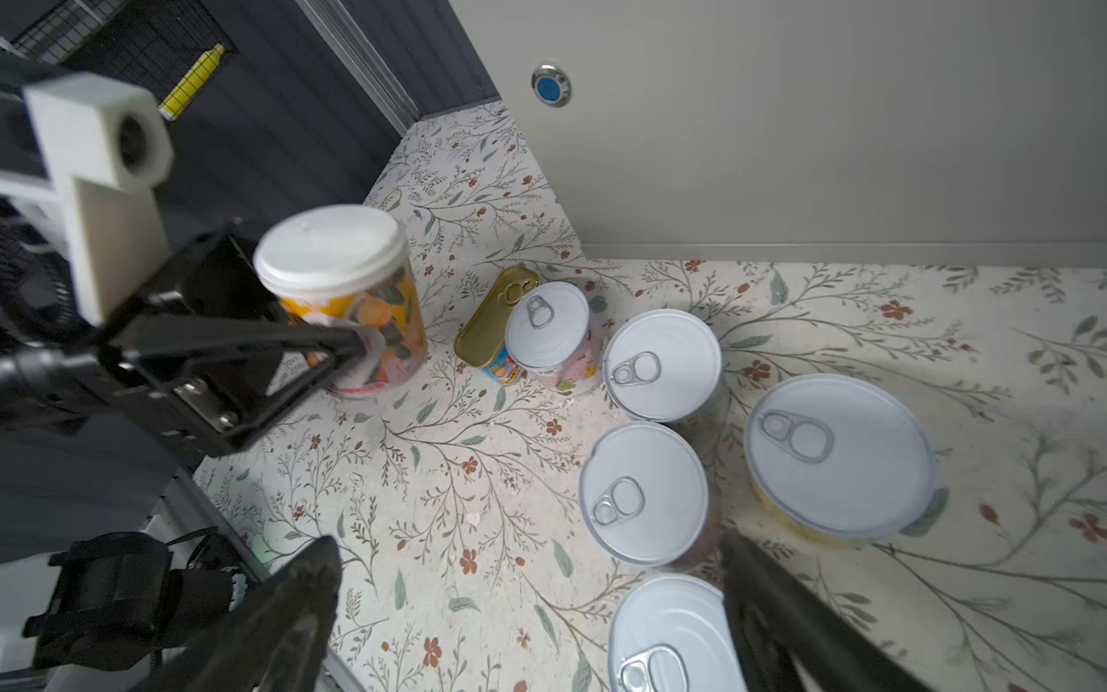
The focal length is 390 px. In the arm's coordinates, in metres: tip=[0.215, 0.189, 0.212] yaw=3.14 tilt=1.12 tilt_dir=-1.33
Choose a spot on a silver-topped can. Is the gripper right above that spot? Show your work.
Silver-topped can: pixel (647, 498)
Spot straight below the gripper: (656, 588)
Offset right in the image ≈ 0.003 m
Offset up in the image ≈ 0.041 m
Image right, in the arm's axes = (cos(yaw), sin(yaw)) = (cos(3.14), sin(3.14)) = (-1.000, 0.002)
Image up, in the arm's axes = (-sin(yaw), cos(yaw)) = (-0.002, -1.000)
Move = offset right × image right + offset up × image up = 0.003 × (-1.000, 0.002) + 0.041 × (-0.002, -1.000) = (-0.003, -0.041) m
New position = tip + move = (0.215, 0.189) + (-0.003, -0.041) = (0.212, 0.148) m
Distance to move = √((-0.003)² + (-0.041)²) = 0.041 m
Lined up (within 0.02 m)? 0.041 ≥ 0.02, so no
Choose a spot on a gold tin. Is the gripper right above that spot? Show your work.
Gold tin: pixel (478, 344)
Spot straight below the gripper: (656, 588)
Offset right in the image ≈ -0.129 m
Offset up in the image ≈ 0.185 m
Image right, in the arm's axes = (cos(yaw), sin(yaw)) = (cos(3.14), sin(3.14)) = (-1.000, 0.002)
Image up, in the arm's axes = (-sin(yaw), cos(yaw)) = (-0.002, -1.000)
Move = offset right × image right + offset up × image up = -0.129 × (-1.000, 0.002) + 0.185 × (-0.002, -1.000) = (0.129, -0.185) m
New position = tip + move = (0.215, 0.189) + (0.129, -0.185) = (0.344, 0.004) m
Distance to move = √(0.129² + (-0.185)²) = 0.226 m
Lined up (within 0.02 m)? 0.226 ≥ 0.02, so no
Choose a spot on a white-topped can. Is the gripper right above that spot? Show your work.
White-topped can: pixel (551, 337)
Spot straight below the gripper: (656, 588)
Offset right in the image ≈ -0.052 m
Offset up in the image ≈ 0.160 m
Image right, in the arm's axes = (cos(yaw), sin(yaw)) = (cos(3.14), sin(3.14)) = (-1.000, 0.002)
Image up, in the arm's axes = (-sin(yaw), cos(yaw)) = (-0.002, -1.000)
Move = offset right × image right + offset up × image up = -0.052 × (-1.000, 0.002) + 0.160 × (-0.002, -1.000) = (0.052, -0.160) m
New position = tip + move = (0.215, 0.189) + (0.052, -0.160) = (0.267, 0.029) m
Distance to move = √(0.052² + (-0.160)²) = 0.168 m
Lined up (within 0.02 m)? 0.168 ≥ 0.02, so no
